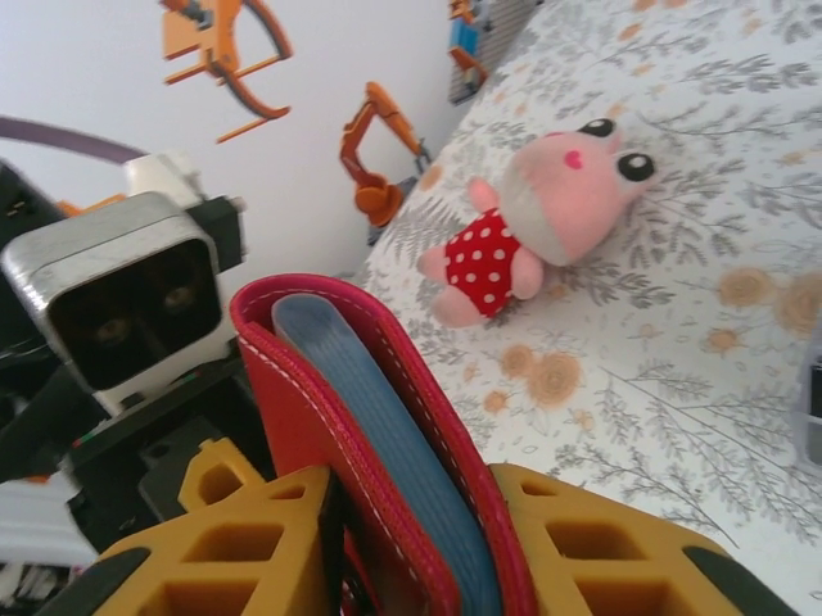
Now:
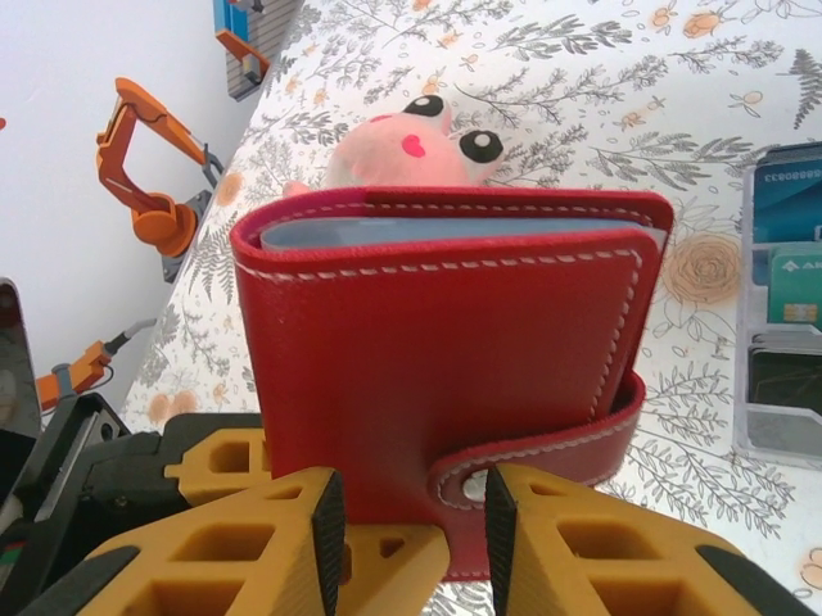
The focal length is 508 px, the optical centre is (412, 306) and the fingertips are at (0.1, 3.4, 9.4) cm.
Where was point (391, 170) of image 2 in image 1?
[550, 177]
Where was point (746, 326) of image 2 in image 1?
[814, 347]
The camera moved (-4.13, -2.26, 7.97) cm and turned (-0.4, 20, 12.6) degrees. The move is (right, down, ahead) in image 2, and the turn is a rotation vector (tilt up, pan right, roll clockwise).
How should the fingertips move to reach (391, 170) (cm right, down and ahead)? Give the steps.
Same point in image 1: (550, 177)
Lens distortion: small
With the camera's turn undone = (550, 177) rotated by (0.4, -20, -12.6) degrees = (340, 169)
Disparity in x = 340 - 391 = -51 px
Pixels from centre = 340 - 412 = -72 px
Depth = (focal length * move right - pixels from centre * move ahead) / disparity = (508 * (-4.13) - (-72) * 7.97) / (-51) = (-2098.04 - (-573.84)) / (-51) = -1524.2 / (-51) = 29.9 cm
Right of the camera = (x - centre x) * depth / focal length = (391 - 412) * 29.9 / 508 = -1.2 cm
Down from the camera = (y - centre y) * depth / focal length = (170 - 306) * 29.9 / 508 = -8.0 cm
Offset = (right, down, depth) - fingertips = (-1.2, -8.0, 29.9) - (0.1, 3.4, 9.4) = (-1.3, -11.4, 20.5) cm
Is that point where the fingertips would close? no
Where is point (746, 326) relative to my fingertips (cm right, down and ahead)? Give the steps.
Same point in image 1: (814, 347)
Lens distortion: small
With the camera's turn undone = (814, 347) rotated by (0.4, -20, -12.6) degrees = (581, 281)
Disparity in x = 581 - 746 = -165 px
Pixels from centre = 581 - 412 = 169 px
Depth = (focal length * move right - pixels from centre * move ahead) / disparity = (508 * (-4.13) - 169 * 7.97) / (-165) = (-2098.04 - 1346.93) / (-165) = -3444.97 / (-165) = 20.9 cm
Right of the camera ≈ 13.9 cm
Down from the camera ≈ 0.8 cm
Offset = (right, down, depth) - fingertips = (13.9, 0.8, 20.9) - (0.1, 3.4, 9.4) = (13.8, -2.6, 11.5) cm
Is that point where the fingertips would close? no
